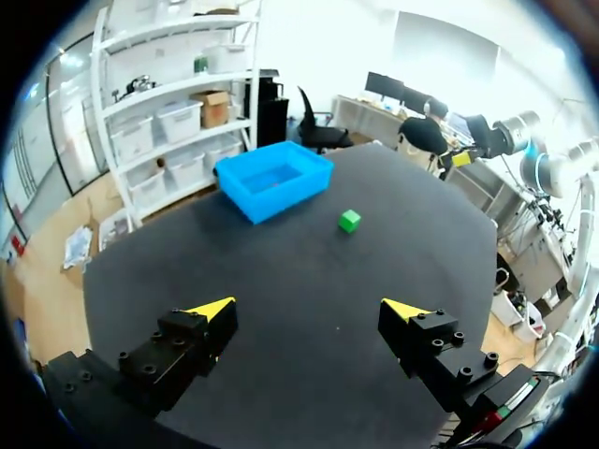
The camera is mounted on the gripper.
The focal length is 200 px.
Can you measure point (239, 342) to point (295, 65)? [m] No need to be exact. About 2.48 m.
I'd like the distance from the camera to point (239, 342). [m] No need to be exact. About 0.23 m.
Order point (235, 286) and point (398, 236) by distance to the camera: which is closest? Point (235, 286).
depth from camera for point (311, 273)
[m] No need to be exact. About 0.32 m.
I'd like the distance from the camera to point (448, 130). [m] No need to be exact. About 2.06 m.
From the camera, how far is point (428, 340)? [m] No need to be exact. About 0.05 m.
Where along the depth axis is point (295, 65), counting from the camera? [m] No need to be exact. About 1.67 m.
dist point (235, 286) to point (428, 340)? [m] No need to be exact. About 0.29 m.
